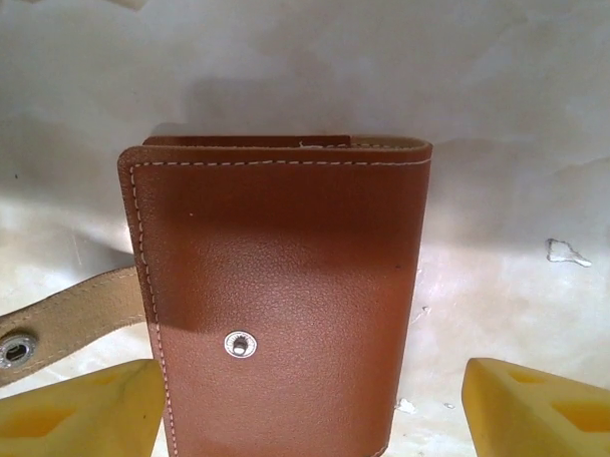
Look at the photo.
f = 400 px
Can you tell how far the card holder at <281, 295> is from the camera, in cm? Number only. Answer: 10.1
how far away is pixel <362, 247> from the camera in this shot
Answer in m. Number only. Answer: 0.097
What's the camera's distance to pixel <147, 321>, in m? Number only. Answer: 0.107
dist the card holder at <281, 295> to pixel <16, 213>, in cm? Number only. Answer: 9.1
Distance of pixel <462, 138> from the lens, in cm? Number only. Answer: 10.6
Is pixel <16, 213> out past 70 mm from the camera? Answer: Yes.
